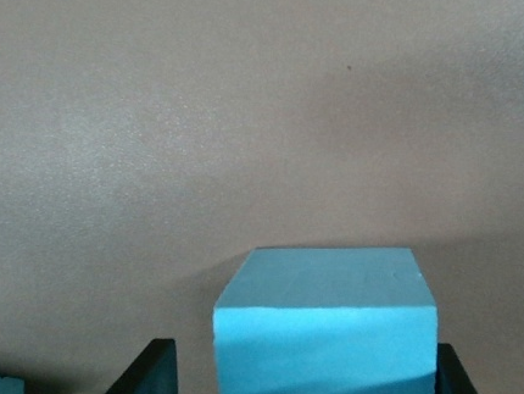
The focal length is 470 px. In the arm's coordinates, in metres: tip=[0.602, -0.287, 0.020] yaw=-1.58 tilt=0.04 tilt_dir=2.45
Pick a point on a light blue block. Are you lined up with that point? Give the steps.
Light blue block: pixel (325, 332)
Spot straight below the gripper: (302, 370)
Error right in the picture ~ 0.010 m
Error up in the picture ~ 0.028 m
Picture right, in the arm's axes = (cos(yaw), sin(yaw)) = (cos(-1.58), sin(-1.58)) = (-0.009, -1.000)
Picture up, in the arm's axes = (-sin(yaw), cos(yaw)) = (1.000, -0.009)
Move = error right * picture right + error up * picture up = 0.010 * (-0.009, -1.000) + 0.028 * (1.000, -0.009) = (0.028, -0.010) m
Goal = tip + move = (0.602, -0.287) + (0.028, -0.010) = (0.630, -0.297) m
Length of the move = sqrt(0.028**2 + (-0.010)**2) = 0.030 m
Lined up (within 0.02 m)? 0.030 >= 0.02, so no
